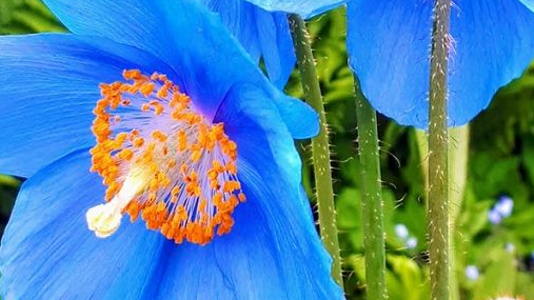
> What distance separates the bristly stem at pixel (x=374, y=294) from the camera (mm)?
~308 mm
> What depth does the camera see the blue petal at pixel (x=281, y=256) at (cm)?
~29.6 cm
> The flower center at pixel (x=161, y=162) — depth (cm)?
~31.7 cm
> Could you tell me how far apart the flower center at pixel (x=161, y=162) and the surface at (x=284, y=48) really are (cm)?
~3.9 cm
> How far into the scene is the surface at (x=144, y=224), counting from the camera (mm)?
~318 mm
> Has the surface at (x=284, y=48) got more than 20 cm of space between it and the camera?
yes
